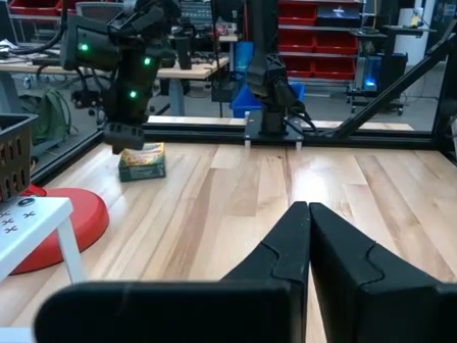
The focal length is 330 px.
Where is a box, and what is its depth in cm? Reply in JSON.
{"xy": [142, 163], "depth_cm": 54.9}
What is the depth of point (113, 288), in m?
0.035
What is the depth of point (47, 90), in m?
2.699
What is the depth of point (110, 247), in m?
0.393
